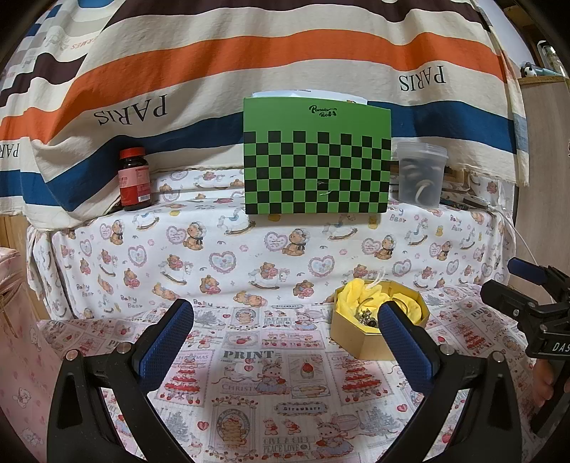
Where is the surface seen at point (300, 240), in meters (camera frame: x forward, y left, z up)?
(0.278, -0.022, -0.004)

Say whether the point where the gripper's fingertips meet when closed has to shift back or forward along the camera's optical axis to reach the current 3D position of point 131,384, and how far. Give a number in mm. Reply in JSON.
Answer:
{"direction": "back", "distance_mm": 87}

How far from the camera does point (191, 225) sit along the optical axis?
262 millimetres

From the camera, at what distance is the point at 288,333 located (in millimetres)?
244

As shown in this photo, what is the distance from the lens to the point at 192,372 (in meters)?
0.177

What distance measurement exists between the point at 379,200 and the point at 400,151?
0.439ft

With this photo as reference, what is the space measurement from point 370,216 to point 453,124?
21.8 centimetres

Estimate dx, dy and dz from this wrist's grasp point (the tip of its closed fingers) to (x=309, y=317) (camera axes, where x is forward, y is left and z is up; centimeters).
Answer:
(14.6, -3.4, -7.2)

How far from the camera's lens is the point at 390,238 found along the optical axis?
0.288 meters

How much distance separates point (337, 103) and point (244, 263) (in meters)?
0.224

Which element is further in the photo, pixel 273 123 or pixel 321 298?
pixel 321 298

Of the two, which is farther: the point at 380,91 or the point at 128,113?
the point at 380,91

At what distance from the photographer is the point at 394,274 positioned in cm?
30.5

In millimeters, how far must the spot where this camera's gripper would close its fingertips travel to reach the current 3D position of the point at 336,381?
123

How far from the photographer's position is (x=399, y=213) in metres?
0.278

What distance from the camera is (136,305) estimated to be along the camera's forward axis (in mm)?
284

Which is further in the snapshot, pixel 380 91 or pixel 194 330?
pixel 380 91

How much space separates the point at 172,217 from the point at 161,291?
0.118 meters

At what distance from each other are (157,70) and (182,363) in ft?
1.218

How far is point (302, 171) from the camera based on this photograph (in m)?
0.228

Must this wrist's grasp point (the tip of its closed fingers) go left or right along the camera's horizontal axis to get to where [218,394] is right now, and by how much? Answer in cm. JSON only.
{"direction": "left", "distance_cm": 5.9}

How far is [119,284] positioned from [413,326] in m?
0.373

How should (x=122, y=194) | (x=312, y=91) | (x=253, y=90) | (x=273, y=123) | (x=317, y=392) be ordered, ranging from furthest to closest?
(x=253, y=90) > (x=122, y=194) > (x=312, y=91) > (x=273, y=123) > (x=317, y=392)

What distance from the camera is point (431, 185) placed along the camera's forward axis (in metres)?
0.286

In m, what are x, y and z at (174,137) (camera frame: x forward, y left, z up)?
(0.299, 0.179, 0.164)

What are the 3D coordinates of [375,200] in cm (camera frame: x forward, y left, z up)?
(24.6, -11.1, 4.5)

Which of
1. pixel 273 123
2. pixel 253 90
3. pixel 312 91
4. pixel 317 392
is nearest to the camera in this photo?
pixel 317 392
